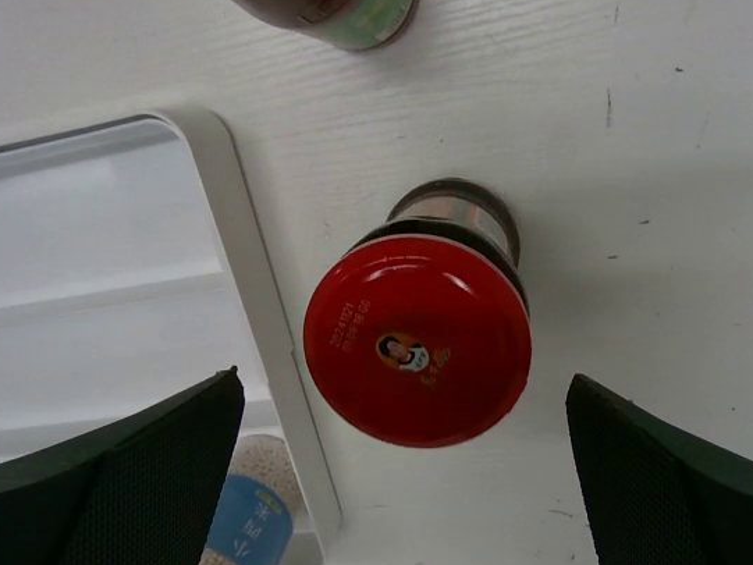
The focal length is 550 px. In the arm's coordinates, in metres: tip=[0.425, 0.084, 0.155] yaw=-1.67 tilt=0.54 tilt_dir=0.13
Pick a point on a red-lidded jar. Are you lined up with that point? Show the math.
Red-lidded jar: at (418, 334)
Spot straight below the gripper: (408, 370)
Gap right in the image ≈ 0.003 m
Gap up in the image ≈ 0.011 m
Image right, in the arm's axes = (cos(yaw), sin(yaw)) = (cos(-1.67), sin(-1.67)) = (-0.099, -0.995)
Image up, in the arm's axes = (-sin(yaw), cos(yaw)) = (0.995, -0.099)
Move = gap right × image right + gap up × image up = 0.003 × (-0.099, -0.995) + 0.011 × (0.995, -0.099) = (0.011, -0.004) m
New position = tip + move = (0.425, 0.084) + (0.011, -0.004) = (0.436, 0.080) m
Distance to move = √(0.011² + (-0.004)²) = 0.012 m
Lined up (within 0.02 m)? 0.012 < 0.02, so yes
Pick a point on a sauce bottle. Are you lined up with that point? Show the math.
Sauce bottle: at (350, 14)
Spot straight below the gripper: (408, 370)
Gap right in the image ≈ -0.028 m
Gap up in the image ≈ 0.101 m
Image right, in the arm's axes = (cos(yaw), sin(yaw)) = (cos(-1.67), sin(-1.67)) = (-0.099, -0.995)
Image up, in the arm's axes = (-sin(yaw), cos(yaw)) = (0.995, -0.099)
Move = gap right × image right + gap up × image up = -0.028 × (-0.099, -0.995) + 0.101 × (0.995, -0.099) = (0.103, 0.018) m
New position = tip + move = (0.425, 0.084) + (0.103, 0.018) = (0.528, 0.102) m
Distance to move = √(0.103² + 0.018²) = 0.105 m
Lined up (within 0.02 m)? 0.105 ≥ 0.02, so no
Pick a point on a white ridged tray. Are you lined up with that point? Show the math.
White ridged tray: at (127, 280)
Spot straight below the gripper: (408, 370)
Gap right in the image ≈ -0.181 m
Gap up in the image ≈ -0.016 m (measured in the arm's xy plane; from this camera angle, the point appears above the landing spot)
Image right, in the arm's axes = (cos(yaw), sin(yaw)) = (cos(-1.67), sin(-1.67)) = (-0.099, -0.995)
Image up, in the arm's axes = (-sin(yaw), cos(yaw)) = (0.995, -0.099)
Move = gap right × image right + gap up × image up = -0.181 × (-0.099, -0.995) + (-0.016) × (0.995, -0.099) = (0.002, 0.182) m
New position = tip + move = (0.425, 0.084) + (0.002, 0.182) = (0.427, 0.266) m
Distance to move = √(0.002² + 0.182²) = 0.182 m
Lined up (within 0.02 m)? 0.182 ≥ 0.02, so no
